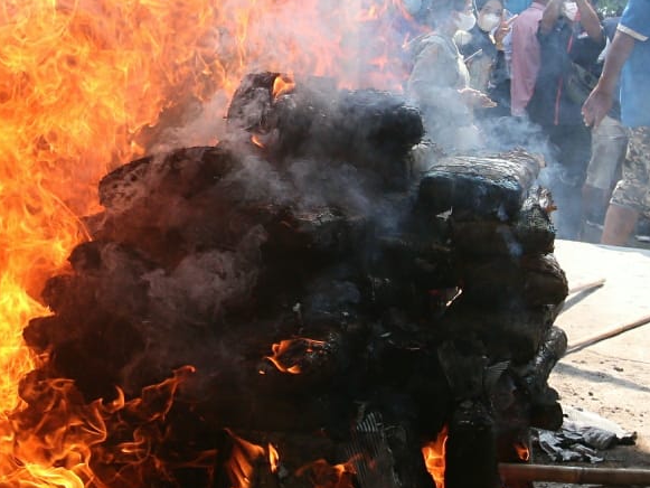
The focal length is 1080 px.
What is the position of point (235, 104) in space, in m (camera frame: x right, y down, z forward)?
(-0.33, -0.51, 3.94)

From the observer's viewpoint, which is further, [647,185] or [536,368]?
[647,185]

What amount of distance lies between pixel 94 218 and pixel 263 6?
245 centimetres

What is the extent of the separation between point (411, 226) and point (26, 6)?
3.24 m

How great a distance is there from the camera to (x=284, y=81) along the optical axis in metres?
3.92

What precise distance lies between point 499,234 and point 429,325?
0.39 metres

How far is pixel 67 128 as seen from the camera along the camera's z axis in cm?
469

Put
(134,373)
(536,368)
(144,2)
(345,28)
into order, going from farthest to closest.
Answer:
(345,28) > (144,2) > (536,368) > (134,373)

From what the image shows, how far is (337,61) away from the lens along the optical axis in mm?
6015

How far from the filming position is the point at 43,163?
441 cm

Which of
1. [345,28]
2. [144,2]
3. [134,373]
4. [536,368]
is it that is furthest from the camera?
[345,28]

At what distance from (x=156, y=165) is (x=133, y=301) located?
20.1 inches

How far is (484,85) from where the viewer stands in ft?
33.3

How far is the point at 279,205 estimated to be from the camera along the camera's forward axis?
3.47 metres

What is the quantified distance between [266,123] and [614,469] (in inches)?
71.6

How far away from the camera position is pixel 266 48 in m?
5.60

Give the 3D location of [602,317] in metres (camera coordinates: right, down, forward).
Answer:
(1.66, 0.44, 6.39)

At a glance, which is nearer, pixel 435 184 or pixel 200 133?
pixel 435 184

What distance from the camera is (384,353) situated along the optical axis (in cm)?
347

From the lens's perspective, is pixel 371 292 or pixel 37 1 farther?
pixel 37 1

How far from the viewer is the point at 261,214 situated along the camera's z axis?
3463 millimetres

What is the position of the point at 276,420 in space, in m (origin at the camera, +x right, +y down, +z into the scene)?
(-0.14, 0.52, 3.24)

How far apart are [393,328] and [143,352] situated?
80 cm
